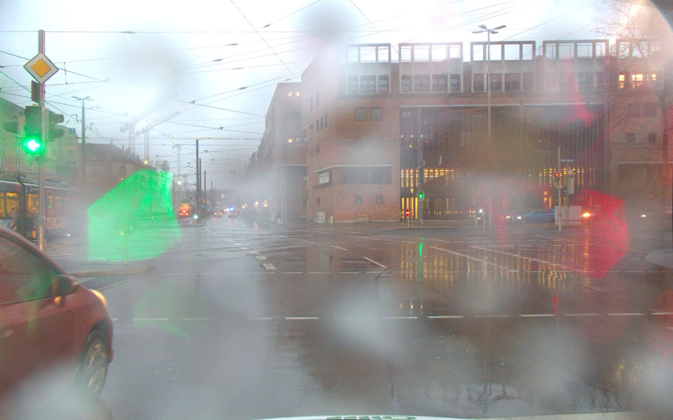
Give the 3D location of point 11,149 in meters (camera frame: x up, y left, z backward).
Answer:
(0.96, 5.89, -10.08)

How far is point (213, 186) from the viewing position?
57.3 metres

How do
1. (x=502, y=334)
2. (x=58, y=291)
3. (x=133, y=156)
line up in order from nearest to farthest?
(x=58, y=291) < (x=133, y=156) < (x=502, y=334)

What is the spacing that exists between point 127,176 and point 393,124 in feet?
188

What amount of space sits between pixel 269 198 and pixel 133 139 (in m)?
68.2

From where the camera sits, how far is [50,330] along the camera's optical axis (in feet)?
12.0

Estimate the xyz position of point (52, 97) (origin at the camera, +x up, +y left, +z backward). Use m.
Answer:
(1.90, 5.29, -10.33)

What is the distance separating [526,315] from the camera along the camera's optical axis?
8278 mm

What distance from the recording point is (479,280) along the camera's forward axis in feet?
138

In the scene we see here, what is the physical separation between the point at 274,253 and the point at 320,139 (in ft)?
54.9

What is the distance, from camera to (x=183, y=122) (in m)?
11.2

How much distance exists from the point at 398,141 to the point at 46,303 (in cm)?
6389

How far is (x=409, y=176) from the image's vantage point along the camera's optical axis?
218 feet

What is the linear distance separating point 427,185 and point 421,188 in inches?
262

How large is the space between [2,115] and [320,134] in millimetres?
64900

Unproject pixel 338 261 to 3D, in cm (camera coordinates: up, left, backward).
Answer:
(-638, 39, -6839)

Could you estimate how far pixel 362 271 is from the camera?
552 inches

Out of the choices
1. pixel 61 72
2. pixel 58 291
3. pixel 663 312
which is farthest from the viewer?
pixel 61 72

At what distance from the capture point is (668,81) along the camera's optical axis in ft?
45.2

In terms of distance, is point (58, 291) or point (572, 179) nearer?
point (58, 291)

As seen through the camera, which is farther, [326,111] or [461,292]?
[326,111]

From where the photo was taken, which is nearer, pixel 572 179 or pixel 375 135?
pixel 572 179

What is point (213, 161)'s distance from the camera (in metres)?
57.1
